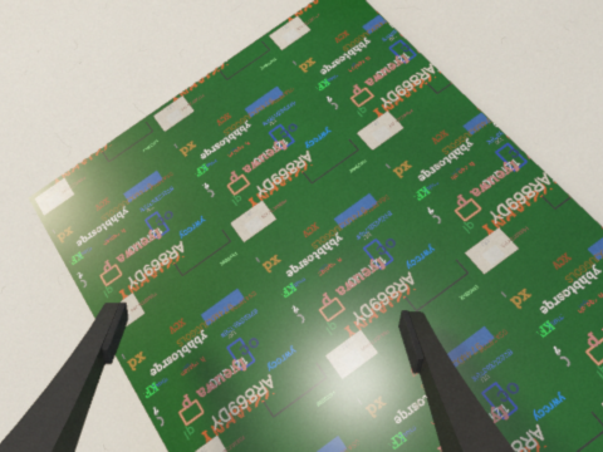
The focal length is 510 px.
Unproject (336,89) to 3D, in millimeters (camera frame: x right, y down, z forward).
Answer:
(12, -48, 182)

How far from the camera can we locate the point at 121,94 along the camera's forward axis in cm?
20.1

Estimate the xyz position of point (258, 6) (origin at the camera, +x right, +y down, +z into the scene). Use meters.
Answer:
(-0.018, -0.089, 0.208)

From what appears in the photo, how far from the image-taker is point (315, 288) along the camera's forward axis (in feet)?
0.53

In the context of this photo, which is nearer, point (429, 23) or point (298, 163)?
point (298, 163)

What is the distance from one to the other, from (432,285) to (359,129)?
0.06 meters

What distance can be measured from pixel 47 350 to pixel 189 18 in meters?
0.14

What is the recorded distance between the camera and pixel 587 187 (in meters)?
0.17

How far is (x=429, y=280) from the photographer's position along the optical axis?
0.16 meters

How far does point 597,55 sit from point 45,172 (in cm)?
20.6

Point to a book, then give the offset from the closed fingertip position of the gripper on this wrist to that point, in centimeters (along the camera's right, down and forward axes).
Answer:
(344,232), offset (2.5, -2.3, 1.9)

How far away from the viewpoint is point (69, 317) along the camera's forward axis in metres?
0.17

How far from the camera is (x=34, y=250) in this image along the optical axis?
184 millimetres

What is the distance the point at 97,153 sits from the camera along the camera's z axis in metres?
0.18

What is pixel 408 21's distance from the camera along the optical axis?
199mm

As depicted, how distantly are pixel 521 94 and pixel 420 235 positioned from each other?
6.6cm
